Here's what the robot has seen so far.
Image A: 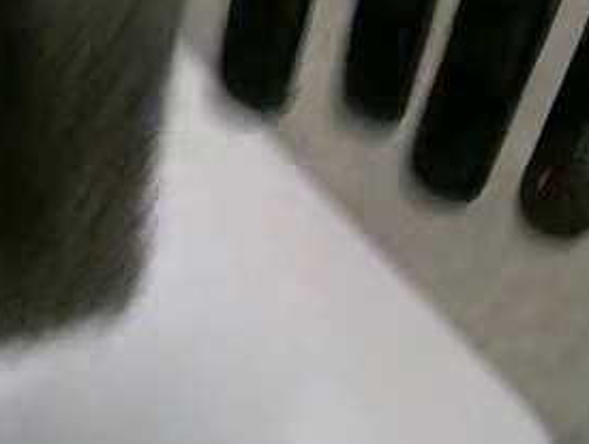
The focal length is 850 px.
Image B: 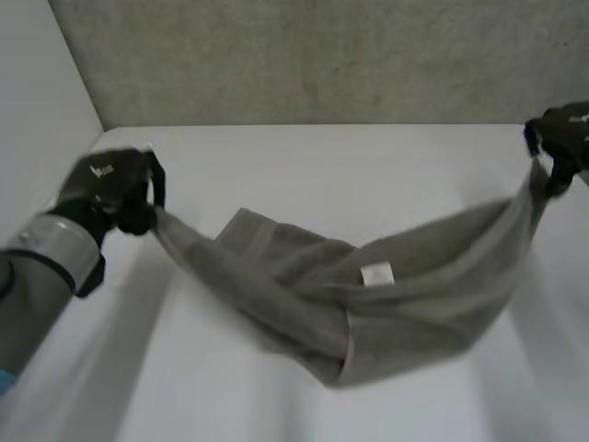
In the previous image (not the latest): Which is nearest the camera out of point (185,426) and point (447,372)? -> point (185,426)
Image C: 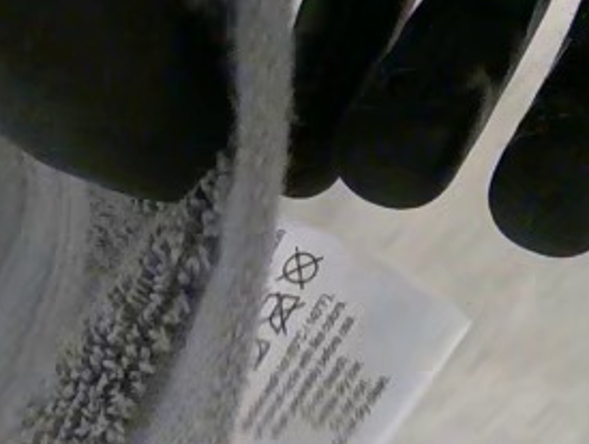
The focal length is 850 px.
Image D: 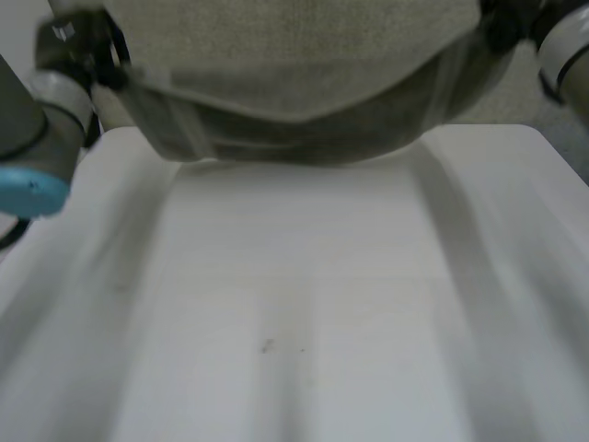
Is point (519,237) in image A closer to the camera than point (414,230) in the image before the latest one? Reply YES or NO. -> NO
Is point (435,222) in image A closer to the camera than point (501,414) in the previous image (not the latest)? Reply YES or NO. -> NO
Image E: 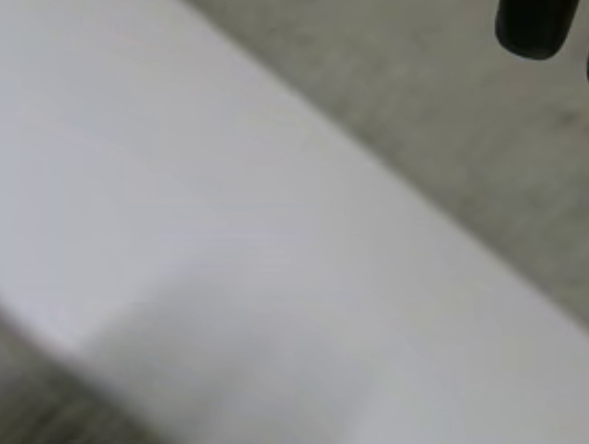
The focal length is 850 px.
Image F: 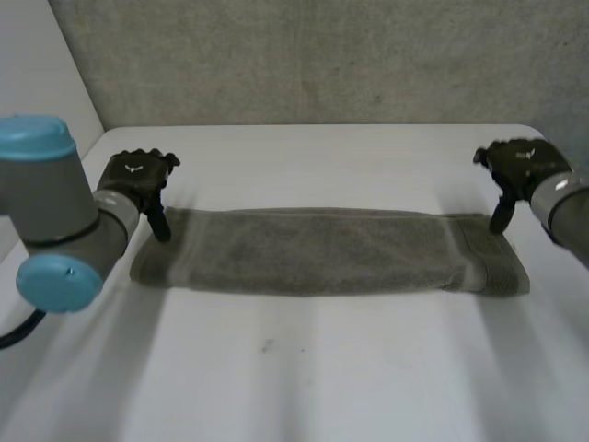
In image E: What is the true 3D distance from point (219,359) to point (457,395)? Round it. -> approx. 15 cm
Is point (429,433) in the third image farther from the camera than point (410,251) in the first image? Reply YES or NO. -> NO
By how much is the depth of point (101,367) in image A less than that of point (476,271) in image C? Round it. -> 16 cm
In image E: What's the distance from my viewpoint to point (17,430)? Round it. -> approx. 26 cm
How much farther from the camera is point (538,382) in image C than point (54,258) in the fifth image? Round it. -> 19 cm
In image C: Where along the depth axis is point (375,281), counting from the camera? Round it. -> approx. 54 cm
